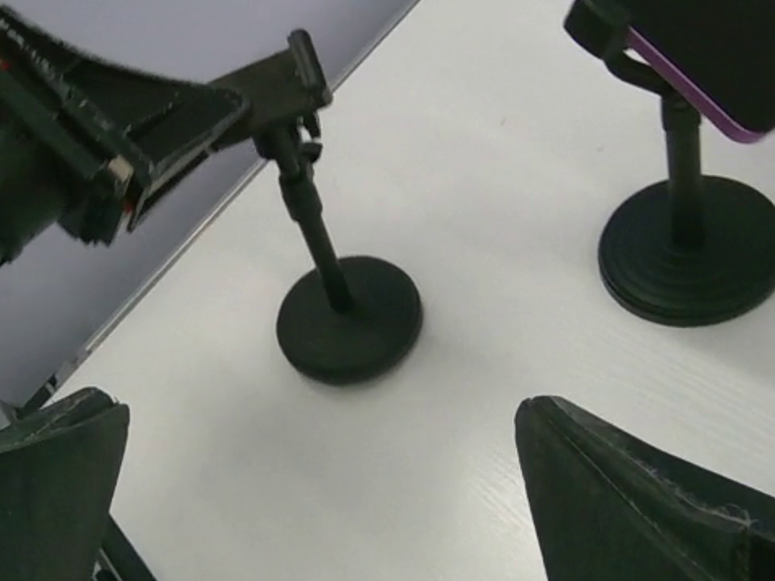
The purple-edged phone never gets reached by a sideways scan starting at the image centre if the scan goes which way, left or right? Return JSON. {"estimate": "left"}
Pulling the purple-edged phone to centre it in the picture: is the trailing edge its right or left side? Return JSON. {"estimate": "right"}
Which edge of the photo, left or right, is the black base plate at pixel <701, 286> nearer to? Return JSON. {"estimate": "right"}
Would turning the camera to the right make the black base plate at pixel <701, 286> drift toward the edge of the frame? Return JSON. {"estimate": "no"}
